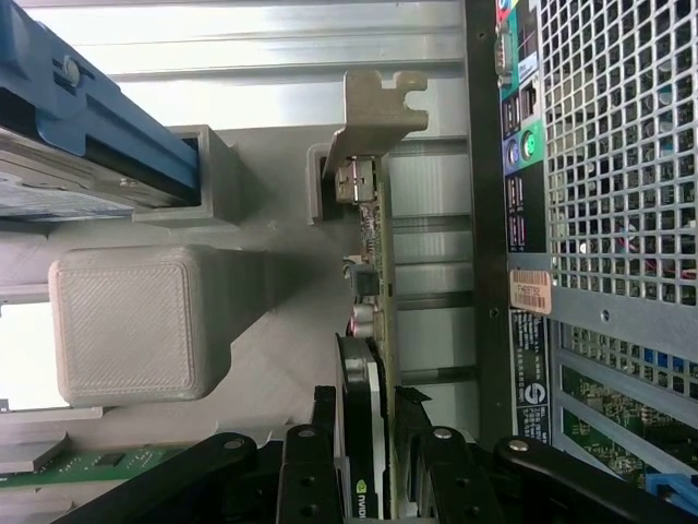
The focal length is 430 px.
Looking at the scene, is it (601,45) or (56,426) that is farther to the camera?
(56,426)

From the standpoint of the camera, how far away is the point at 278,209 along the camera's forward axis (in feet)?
0.710

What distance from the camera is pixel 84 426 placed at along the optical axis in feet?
0.692

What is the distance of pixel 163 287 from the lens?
0.074 meters

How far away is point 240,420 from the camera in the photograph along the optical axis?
218 mm

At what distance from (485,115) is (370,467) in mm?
162

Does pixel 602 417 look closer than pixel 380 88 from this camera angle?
No

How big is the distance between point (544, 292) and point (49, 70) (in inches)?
6.74

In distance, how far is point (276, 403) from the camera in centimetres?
21.9

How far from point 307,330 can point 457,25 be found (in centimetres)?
17.4

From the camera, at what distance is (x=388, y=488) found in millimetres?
144

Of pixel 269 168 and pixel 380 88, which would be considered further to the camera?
pixel 269 168

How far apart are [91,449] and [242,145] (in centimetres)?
16.9

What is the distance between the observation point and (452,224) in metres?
0.223

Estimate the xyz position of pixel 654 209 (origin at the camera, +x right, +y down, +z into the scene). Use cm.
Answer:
(8.1, -1.5, 11.2)

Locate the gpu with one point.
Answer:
(366, 257)

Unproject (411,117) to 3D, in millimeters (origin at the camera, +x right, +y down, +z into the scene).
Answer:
(14, -34, 96)

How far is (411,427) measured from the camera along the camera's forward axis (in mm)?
114
